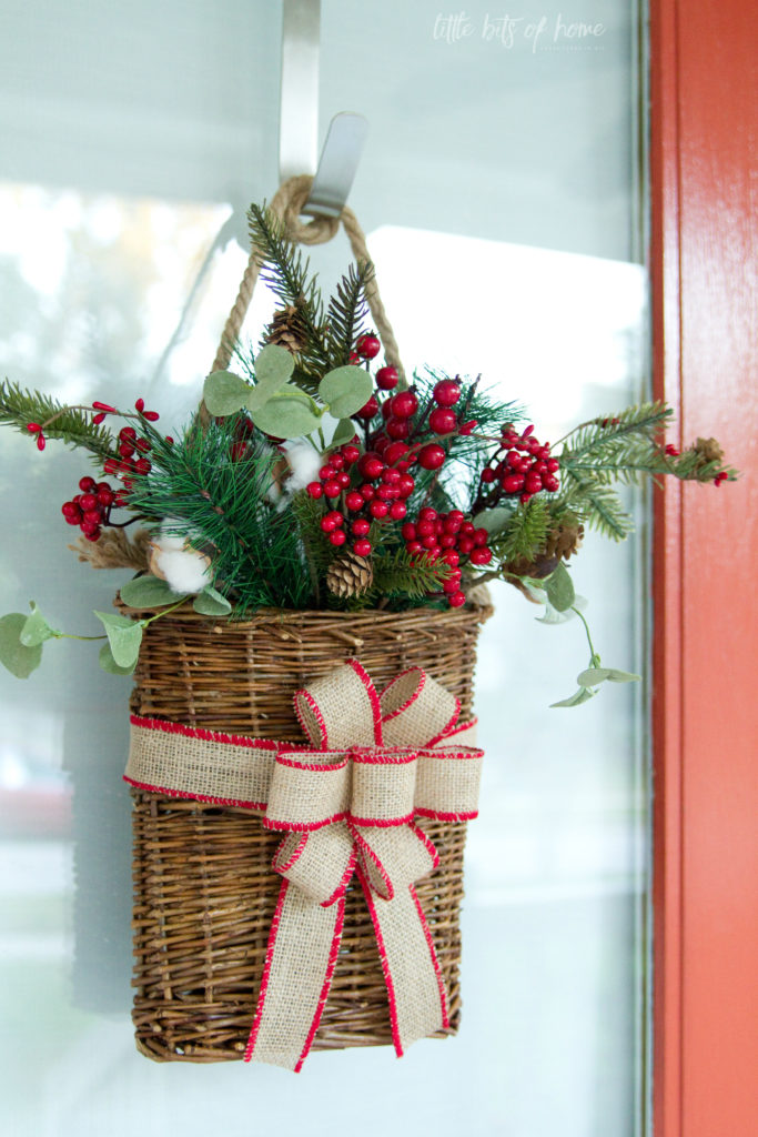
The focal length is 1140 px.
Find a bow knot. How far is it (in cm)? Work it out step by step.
Pixel: (337, 837)
Edges: (300, 1066), (331, 673)
Apparent size = √((331 − 300)² + (1066 − 673)²) = 394 px
Real size ≈ 26.6 cm
Distance from the camera = focal length × real size ÷ apparent size = 1140 × 26.6 ÷ 394 = 77.0 cm
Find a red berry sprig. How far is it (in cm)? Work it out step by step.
Pixel: (363, 491)
Edges: (329, 539), (401, 442)
Apparent size = √((401 − 329)² + (539 − 442)²) = 121 px
Real size ≈ 7.9 cm
Distance from the camera = focal length × real size ÷ apparent size = 1140 × 7.9 ÷ 121 = 74.4 cm
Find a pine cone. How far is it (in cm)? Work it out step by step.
Pixel: (549, 553)
Edges: (516, 575), (583, 529)
Apparent size = √((583 − 516)² + (575 − 529)²) = 81 px
Real size ≈ 5.7 cm
Distance from the camera = focal length × real size ÷ apparent size = 1140 × 5.7 ÷ 81 = 80.2 cm
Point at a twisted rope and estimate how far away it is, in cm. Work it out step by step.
Pixel: (304, 235)
Edges: (202, 415), (345, 205)
Apparent size = √((345 − 202)² + (415 − 205)²) = 254 px
Real size ≈ 19.7 cm
Distance from the camera = focal length × real size ÷ apparent size = 1140 × 19.7 ÷ 254 = 88.4 cm
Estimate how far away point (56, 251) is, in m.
0.935
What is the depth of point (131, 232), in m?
0.953
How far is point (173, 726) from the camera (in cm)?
77.2
